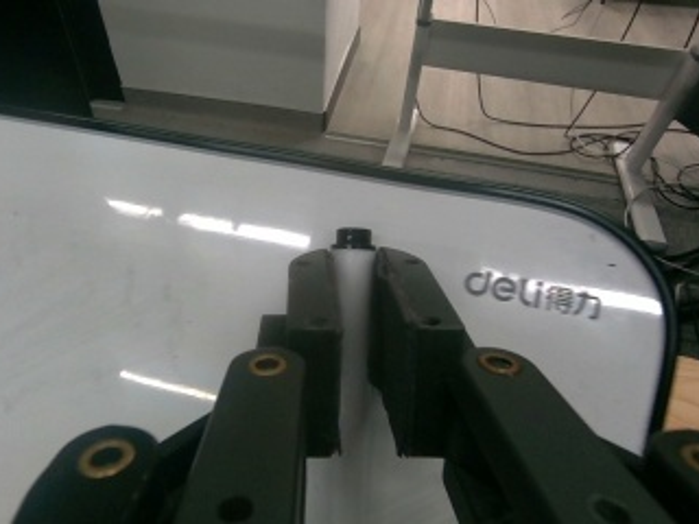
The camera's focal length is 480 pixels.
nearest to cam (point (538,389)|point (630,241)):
point (538,389)
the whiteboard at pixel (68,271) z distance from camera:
12 cm
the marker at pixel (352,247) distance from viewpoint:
10 cm
